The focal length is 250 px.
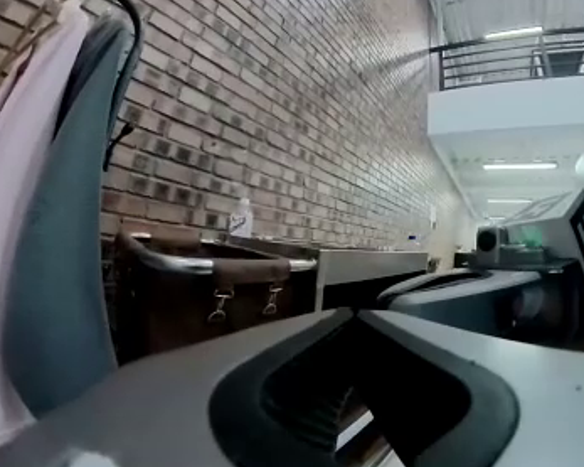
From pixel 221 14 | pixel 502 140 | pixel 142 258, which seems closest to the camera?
pixel 142 258

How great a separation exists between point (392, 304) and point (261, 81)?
1.044 metres

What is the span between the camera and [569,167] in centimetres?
244.4

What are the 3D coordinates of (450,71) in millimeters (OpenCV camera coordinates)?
(2182, -2290, 2665)

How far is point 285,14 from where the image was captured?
3.070ft

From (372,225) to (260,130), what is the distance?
112.3 centimetres

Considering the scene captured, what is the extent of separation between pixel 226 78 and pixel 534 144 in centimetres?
366.9

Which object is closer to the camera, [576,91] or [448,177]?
[576,91]

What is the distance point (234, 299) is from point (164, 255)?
13.1 centimetres

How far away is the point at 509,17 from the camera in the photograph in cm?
242.1

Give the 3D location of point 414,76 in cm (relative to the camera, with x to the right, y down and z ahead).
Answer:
(134.6, -178.3, 229.9)

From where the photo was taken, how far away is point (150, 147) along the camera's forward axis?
694 mm

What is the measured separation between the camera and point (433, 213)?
3127mm

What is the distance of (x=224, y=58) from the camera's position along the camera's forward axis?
797mm

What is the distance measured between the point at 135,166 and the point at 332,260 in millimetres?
592

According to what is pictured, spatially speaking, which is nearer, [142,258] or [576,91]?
[142,258]

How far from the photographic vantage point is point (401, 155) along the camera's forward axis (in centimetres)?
209.1

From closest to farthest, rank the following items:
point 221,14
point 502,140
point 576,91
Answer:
point 221,14
point 576,91
point 502,140

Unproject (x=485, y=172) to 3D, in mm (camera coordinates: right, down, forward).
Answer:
(3414, -1001, 3572)

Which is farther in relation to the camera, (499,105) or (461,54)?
(461,54)

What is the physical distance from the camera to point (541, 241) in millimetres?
128

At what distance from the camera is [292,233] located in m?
1.161

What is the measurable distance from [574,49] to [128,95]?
14.470 feet
